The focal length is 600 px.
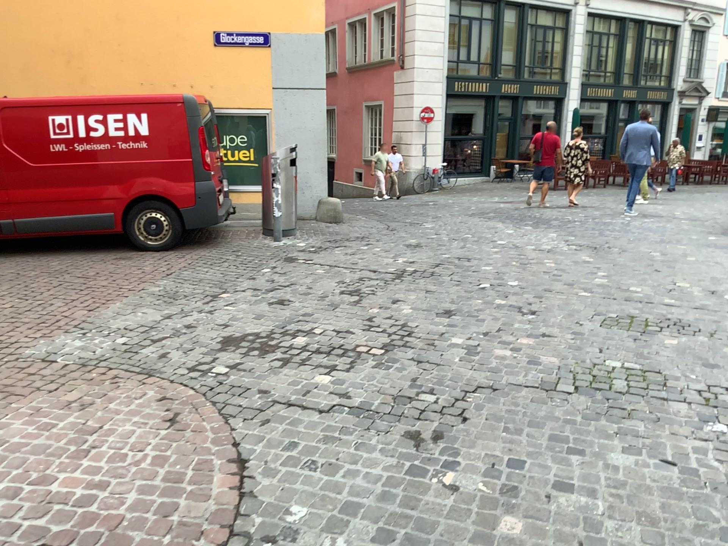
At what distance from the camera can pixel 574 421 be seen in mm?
3035

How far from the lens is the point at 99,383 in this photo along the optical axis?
354 centimetres

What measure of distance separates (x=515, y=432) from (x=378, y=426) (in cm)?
67

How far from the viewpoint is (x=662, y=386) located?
11.2 feet

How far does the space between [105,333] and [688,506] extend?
12.6 ft

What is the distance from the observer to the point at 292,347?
4168mm

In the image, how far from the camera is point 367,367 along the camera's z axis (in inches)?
150

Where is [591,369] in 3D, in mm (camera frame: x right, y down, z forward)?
(1425, 588, 3682)

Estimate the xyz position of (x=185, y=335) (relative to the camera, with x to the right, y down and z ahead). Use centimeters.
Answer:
(-127, 46, 441)

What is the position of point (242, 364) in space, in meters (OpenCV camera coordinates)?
(-0.75, 0.58, 3.87)

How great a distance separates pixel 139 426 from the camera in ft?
9.91

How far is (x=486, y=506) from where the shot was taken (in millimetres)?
2367

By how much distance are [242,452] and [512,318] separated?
2595mm

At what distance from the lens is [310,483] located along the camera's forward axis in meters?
2.54

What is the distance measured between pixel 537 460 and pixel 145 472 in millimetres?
1722

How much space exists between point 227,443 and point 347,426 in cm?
59

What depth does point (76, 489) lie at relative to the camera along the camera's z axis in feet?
8.14

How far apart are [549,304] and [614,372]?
1.39 m
